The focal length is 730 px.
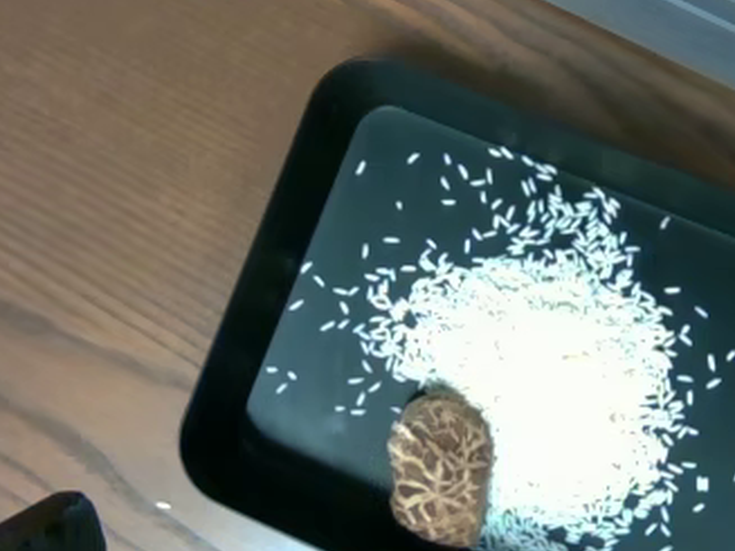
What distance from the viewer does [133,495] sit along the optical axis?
13.68 inches

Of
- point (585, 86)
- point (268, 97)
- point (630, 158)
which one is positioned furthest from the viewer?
point (268, 97)

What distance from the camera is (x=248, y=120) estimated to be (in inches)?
13.37

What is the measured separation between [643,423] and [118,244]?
0.249m

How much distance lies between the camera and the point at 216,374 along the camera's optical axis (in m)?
0.308

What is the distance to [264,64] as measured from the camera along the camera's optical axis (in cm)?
33.9

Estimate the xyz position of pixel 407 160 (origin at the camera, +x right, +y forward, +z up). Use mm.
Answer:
(18, 321, 50)

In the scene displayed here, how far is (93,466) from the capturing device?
1.154 feet

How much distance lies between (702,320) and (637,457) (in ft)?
0.210

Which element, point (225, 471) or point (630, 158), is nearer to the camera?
point (630, 158)

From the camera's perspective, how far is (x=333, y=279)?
326 mm

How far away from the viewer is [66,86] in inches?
14.09

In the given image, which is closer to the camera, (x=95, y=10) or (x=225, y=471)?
(x=225, y=471)

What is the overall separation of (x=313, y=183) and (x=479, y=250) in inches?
3.04

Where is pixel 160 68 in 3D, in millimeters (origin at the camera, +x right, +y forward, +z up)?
(-95, 348, 96)

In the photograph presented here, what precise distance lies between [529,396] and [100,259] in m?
0.206

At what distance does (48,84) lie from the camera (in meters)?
0.360

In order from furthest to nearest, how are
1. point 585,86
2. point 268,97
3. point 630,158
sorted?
point 268,97 > point 585,86 > point 630,158

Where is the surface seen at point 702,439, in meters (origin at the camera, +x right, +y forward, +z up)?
(0.140, 0.293, -0.069)

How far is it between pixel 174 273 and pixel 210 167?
51 millimetres

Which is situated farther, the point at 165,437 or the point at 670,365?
the point at 165,437

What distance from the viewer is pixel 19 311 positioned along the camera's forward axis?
1.183 ft

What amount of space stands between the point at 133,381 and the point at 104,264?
0.183 ft
